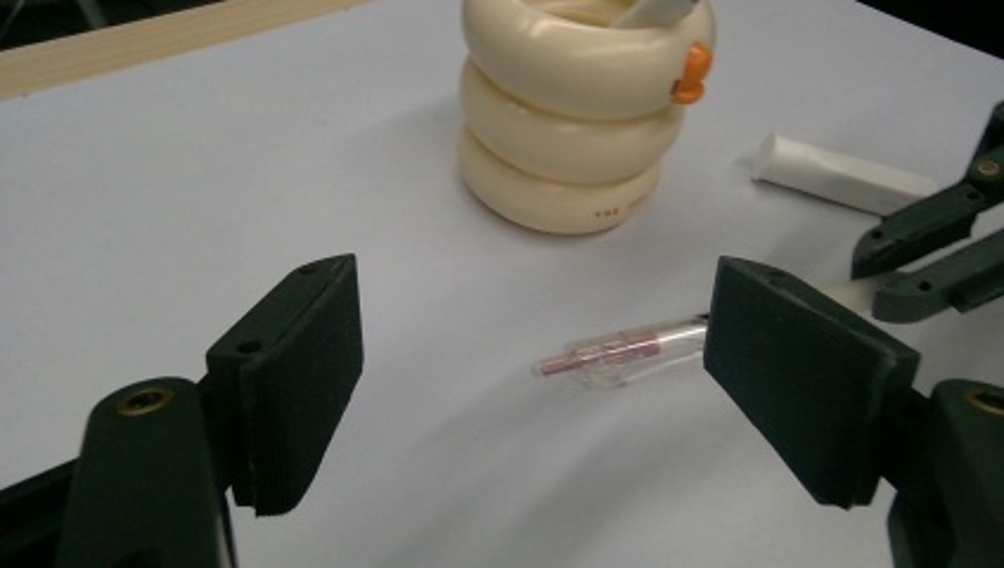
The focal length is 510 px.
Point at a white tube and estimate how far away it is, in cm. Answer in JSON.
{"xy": [844, 178], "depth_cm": 26.9}
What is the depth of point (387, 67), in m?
0.329
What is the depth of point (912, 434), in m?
0.069
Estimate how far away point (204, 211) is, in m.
0.241
